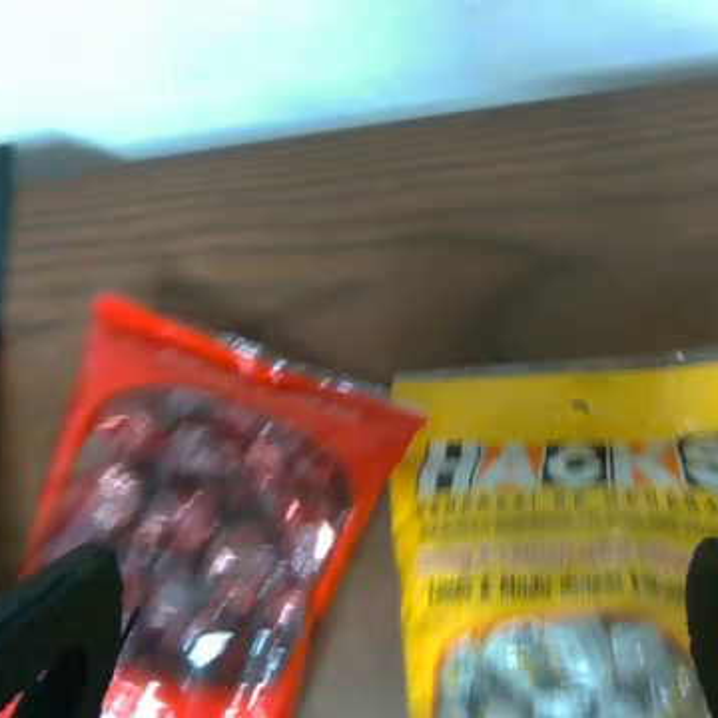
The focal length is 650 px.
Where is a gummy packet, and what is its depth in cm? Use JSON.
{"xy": [230, 449], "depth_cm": 18.5}
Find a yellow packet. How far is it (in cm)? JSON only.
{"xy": [581, 467], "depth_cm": 17.9}
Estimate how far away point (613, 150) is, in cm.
23.4
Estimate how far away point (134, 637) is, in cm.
16.8
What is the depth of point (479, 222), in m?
0.231
